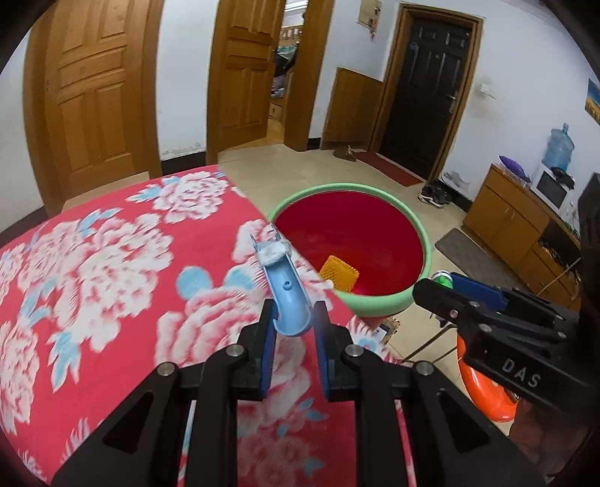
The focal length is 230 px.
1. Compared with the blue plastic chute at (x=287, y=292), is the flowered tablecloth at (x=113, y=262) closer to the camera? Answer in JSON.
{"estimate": false}
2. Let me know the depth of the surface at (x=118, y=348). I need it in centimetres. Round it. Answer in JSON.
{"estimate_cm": 12}
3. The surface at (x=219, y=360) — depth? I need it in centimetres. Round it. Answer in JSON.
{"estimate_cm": 7}
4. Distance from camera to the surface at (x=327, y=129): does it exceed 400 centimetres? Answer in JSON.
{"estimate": false}
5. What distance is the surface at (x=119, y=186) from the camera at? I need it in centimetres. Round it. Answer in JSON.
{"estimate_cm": 123}
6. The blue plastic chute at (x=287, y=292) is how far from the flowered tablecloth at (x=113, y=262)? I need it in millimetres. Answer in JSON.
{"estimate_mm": 193}
